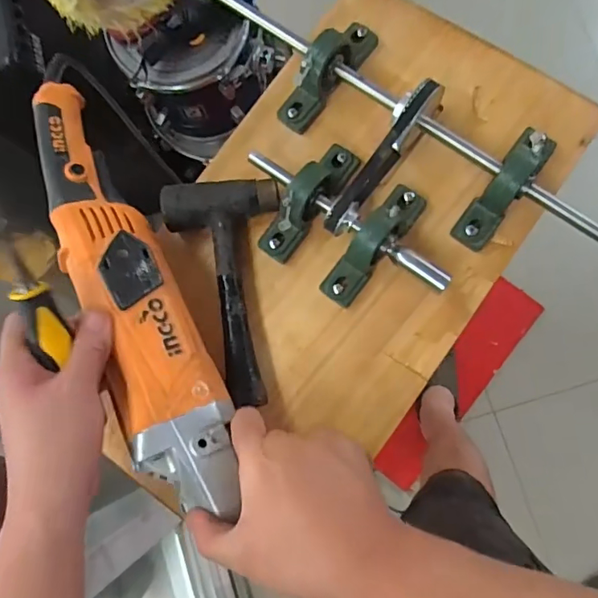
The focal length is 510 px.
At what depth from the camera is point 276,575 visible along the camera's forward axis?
30.7 centimetres

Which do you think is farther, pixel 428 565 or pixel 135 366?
pixel 135 366

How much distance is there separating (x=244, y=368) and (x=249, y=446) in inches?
4.25

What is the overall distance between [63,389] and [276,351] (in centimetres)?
18.3

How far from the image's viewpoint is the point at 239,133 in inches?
19.70

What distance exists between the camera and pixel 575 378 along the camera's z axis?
53.73 inches

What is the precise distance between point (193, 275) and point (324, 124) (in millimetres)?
195

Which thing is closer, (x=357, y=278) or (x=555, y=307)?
(x=357, y=278)

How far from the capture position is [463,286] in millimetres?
457

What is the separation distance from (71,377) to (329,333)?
219 millimetres

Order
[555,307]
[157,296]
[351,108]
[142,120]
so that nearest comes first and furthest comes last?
[157,296], [351,108], [142,120], [555,307]

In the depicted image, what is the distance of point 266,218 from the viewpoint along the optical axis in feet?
1.60

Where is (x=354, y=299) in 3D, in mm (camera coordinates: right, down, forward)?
(50, 0, 461)

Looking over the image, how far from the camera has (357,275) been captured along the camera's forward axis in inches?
17.92

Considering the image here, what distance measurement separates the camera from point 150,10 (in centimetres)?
60.2

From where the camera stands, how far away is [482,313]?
129.0 cm

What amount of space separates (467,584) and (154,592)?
43.02 inches

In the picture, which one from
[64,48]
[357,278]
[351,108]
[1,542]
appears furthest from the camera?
[64,48]

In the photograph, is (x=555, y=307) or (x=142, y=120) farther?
(x=555, y=307)

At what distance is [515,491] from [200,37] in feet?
4.09

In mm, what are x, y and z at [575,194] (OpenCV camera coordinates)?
(820, -311, 1511)

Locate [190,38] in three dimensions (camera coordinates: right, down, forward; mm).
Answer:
(-195, -469, 920)

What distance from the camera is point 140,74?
3.056 ft
